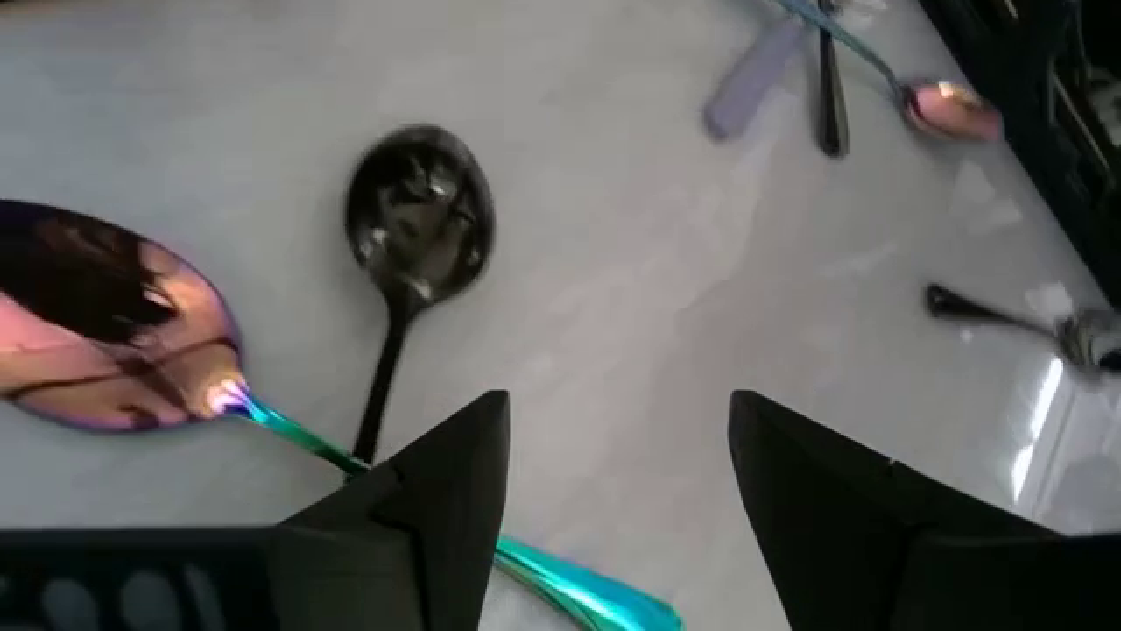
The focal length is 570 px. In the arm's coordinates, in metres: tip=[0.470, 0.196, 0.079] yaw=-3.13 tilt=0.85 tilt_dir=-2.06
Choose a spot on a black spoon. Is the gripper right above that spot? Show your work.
Black spoon: at (417, 200)
Spot straight below the gripper: (492, 458)
Error right in the picture ~ -0.033 m
Error up in the picture ~ 0.067 m
Picture right, in the arm's axes = (cos(yaw), sin(yaw)) = (cos(-3.13), sin(-3.13)) = (-1.000, -0.012)
Picture up, in the arm's axes = (-sin(yaw), cos(yaw)) = (0.012, -1.000)
Move = error right * picture right + error up * picture up = -0.033 * (-1.000, -0.012) + 0.067 * (0.012, -1.000) = (0.034, -0.067) m
Goal = tip + move = (0.470, 0.196) + (0.034, -0.067) = (0.504, 0.129) m
Length of the move = sqrt(0.034**2 + (-0.067)**2) = 0.075 m
Lined up (within 0.02 m)? 0.075 >= 0.02, so no
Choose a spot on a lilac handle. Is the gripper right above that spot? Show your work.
Lilac handle: at (757, 70)
Spot straight below the gripper: (492, 458)
Error right in the picture ~ 0.122 m
Error up in the picture ~ 0.191 m
Picture right, in the arm's axes = (cos(yaw), sin(yaw)) = (cos(-3.13), sin(-3.13)) = (-1.000, -0.012)
Picture up, in the arm's axes = (-sin(yaw), cos(yaw)) = (0.012, -1.000)
Move = error right * picture right + error up * picture up = 0.122 * (-1.000, -0.012) + 0.191 * (0.012, -1.000) = (-0.120, -0.192) m
Goal = tip + move = (0.470, 0.196) + (-0.120, -0.192) = (0.350, 0.004) m
Length of the move = sqrt((-0.120)**2 + (-0.192)**2) = 0.226 m
Lined up (within 0.02 m)? 0.226 >= 0.02, so no
